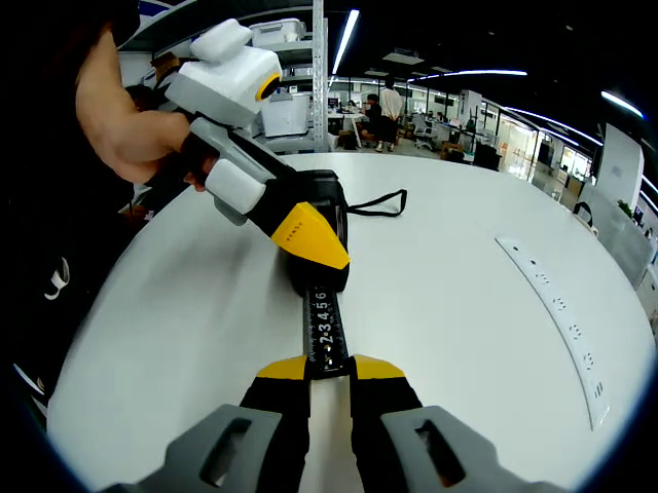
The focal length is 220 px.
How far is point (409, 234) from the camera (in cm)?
24.6
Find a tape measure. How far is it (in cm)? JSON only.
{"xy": [325, 343], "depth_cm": 12.0}
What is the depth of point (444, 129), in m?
3.929
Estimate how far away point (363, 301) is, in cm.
17.1
